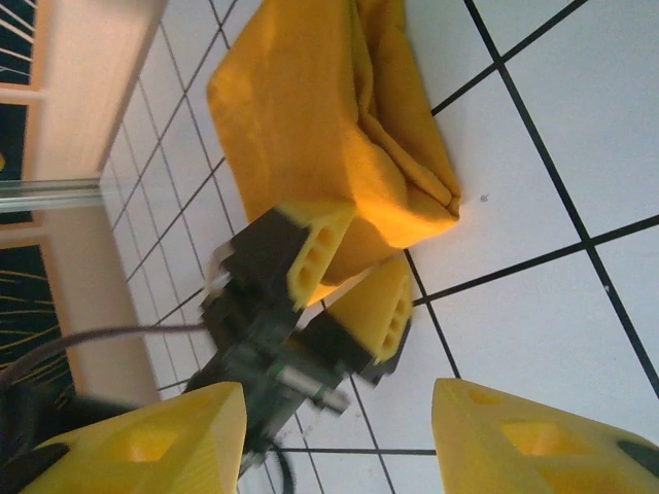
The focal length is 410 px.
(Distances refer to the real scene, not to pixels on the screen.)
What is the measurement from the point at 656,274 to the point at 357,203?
0.136 metres

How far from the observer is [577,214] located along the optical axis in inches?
7.48

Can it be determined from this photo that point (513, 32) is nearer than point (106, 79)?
Yes

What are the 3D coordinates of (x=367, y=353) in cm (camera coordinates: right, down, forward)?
(2.2, 5.8, 23.1)

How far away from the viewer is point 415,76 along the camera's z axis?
9.25 inches

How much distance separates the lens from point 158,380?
27.44 inches

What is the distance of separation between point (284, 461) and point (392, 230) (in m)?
0.316

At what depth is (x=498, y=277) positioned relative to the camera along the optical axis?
0.223 m

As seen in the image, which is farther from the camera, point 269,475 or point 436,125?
point 269,475

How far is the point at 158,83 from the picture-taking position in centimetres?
49.7

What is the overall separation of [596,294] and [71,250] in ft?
2.687

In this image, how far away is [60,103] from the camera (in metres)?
0.566

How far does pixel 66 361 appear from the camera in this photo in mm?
680

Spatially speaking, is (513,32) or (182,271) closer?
(513,32)

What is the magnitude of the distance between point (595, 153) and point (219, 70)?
0.937ft

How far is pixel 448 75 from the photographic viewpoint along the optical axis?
0.739 feet

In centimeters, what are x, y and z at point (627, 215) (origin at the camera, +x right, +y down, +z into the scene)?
(13.0, -1.6, 17.6)
